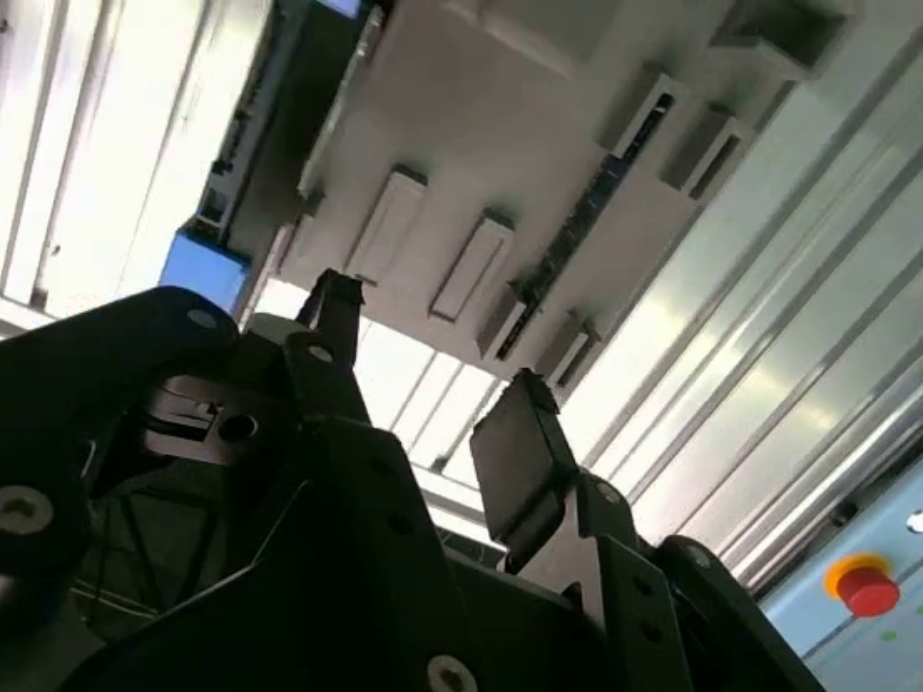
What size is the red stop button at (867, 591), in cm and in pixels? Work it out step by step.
Physical size ≈ 2.9 cm
Endpoints: (849, 610), (885, 575)
Size in the image = √((885 - 849)² + (610 - 575)²) = 50 px
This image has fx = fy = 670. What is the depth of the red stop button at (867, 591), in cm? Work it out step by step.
Distance = focal length × physical size / size in the image = 670 × 2.9 / 50 = 38.9 cm
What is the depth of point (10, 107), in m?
0.300
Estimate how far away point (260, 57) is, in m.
0.155
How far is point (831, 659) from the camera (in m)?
0.435
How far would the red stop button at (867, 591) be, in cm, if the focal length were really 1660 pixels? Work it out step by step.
Distance = focal length × physical size / size in the image = 1660 × 2.9 / 50 = 96.3 cm
